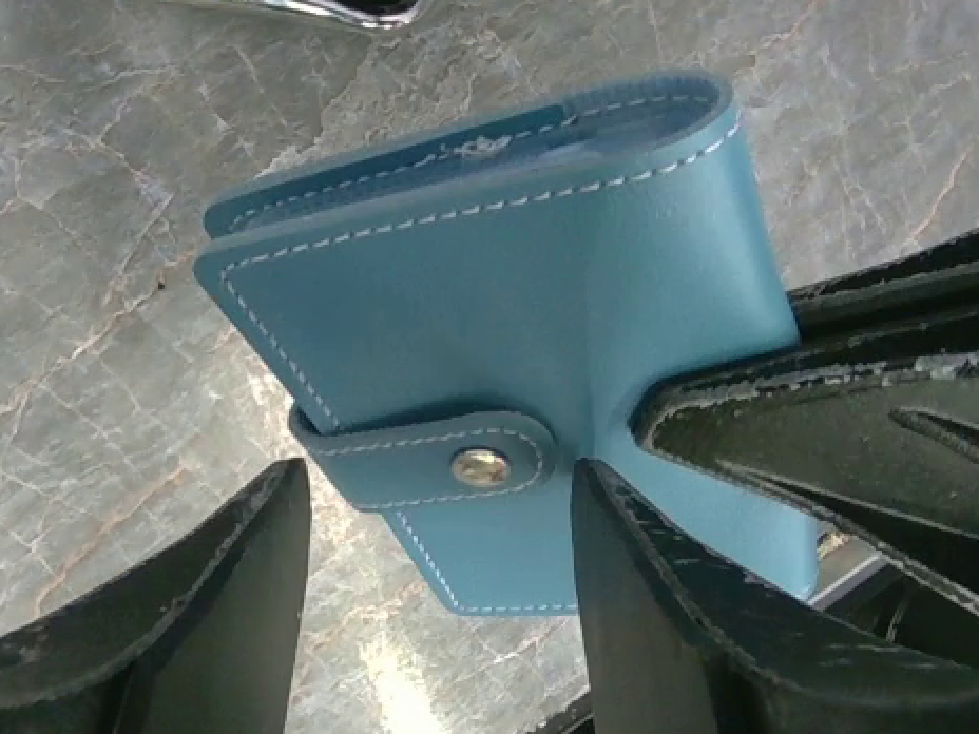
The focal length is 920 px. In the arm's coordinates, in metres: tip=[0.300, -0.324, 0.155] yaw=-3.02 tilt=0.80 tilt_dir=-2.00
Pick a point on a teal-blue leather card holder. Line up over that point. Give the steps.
Teal-blue leather card holder: pixel (471, 277)
Spot straight below the gripper: (439, 478)
Gap right in the image ≈ -0.005 m (as if seen from straight overhead; perspective puts the point's pixel right of the landing spot)
Gap up in the image ≈ 0.036 m
Image right, in the arm's axes = (cos(yaw), sin(yaw)) = (cos(-3.02), sin(-3.02)) = (-0.993, -0.121)
Image up, in the arm's axes = (-sin(yaw), cos(yaw)) = (0.121, -0.993)
Move = gap right × image right + gap up × image up = -0.005 × (-0.993, -0.121) + 0.036 × (0.121, -0.993) = (0.009, -0.035) m
Goal = tip + move = (0.300, -0.324) + (0.009, -0.035) = (0.309, -0.359) m
Length of the move = √(0.009² + (-0.035)²) = 0.036 m
Lined up to begin with (within 0.02 m)? 0.036 ≥ 0.02, so no
